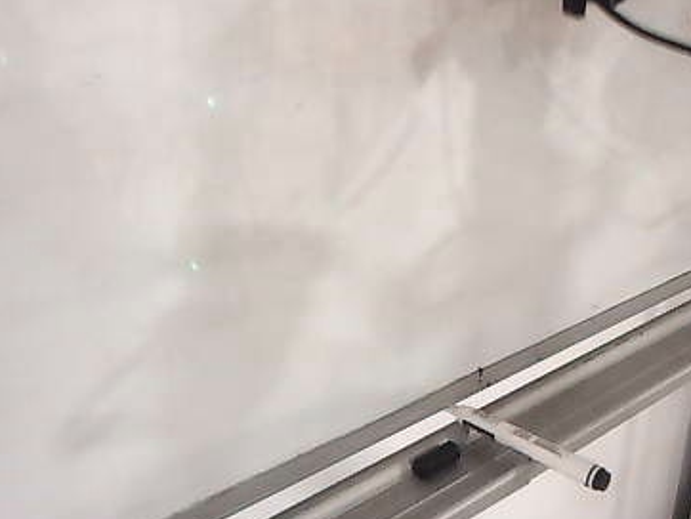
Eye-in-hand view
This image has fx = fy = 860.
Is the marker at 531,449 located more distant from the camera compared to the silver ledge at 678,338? Nope.
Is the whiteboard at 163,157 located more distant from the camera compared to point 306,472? Nope.
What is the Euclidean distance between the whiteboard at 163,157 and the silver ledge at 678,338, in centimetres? 51.1 centimetres.
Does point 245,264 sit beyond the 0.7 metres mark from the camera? Nope.
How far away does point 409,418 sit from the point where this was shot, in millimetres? 579 millimetres.
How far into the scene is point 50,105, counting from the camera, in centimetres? 35.5 centimetres.
